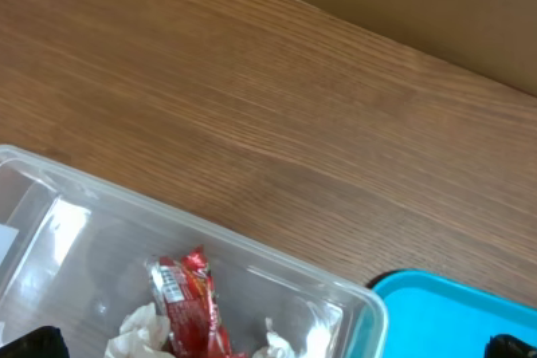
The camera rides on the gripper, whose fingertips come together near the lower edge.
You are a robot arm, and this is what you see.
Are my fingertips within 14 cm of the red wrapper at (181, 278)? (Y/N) N
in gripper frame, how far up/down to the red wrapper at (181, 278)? down: 14.5 cm
